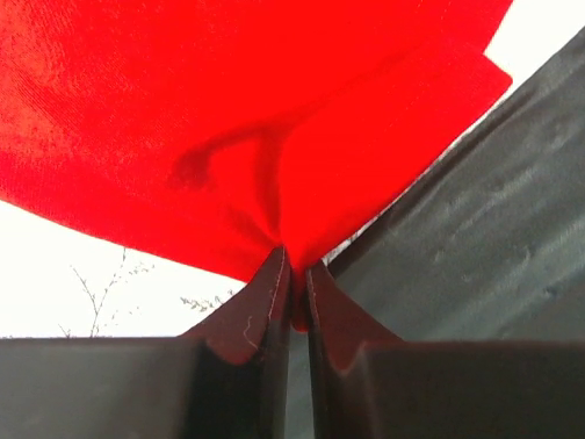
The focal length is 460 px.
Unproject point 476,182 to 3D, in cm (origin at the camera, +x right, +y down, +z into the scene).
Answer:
(5.7, -1.1, 14.1)

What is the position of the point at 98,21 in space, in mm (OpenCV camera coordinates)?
(-52, -53, 121)

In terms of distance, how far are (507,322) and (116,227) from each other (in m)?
0.141

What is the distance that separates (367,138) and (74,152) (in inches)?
3.48

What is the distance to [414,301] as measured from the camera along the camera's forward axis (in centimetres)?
16.1

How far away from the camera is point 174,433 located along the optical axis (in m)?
0.036

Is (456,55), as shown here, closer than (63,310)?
Yes

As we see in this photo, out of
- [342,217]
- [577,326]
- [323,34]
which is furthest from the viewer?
[577,326]

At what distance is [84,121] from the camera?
0.133 m

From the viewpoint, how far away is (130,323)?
6.73 inches

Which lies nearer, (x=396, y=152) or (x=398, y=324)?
(x=396, y=152)

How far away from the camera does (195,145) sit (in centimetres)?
13.5

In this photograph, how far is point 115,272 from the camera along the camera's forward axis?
0.530 feet

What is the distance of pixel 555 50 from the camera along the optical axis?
122 mm

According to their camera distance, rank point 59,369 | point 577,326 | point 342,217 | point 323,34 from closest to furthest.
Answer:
point 59,369
point 323,34
point 342,217
point 577,326

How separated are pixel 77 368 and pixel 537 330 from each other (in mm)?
171

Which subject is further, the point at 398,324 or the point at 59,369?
the point at 398,324

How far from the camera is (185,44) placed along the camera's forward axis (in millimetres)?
122

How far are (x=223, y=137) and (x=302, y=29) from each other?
0.038 m

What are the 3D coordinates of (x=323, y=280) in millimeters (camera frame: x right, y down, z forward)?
(8, 15, 114)

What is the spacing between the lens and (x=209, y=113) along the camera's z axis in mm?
130

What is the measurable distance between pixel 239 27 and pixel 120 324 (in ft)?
0.380

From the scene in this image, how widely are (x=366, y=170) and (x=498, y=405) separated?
109 mm
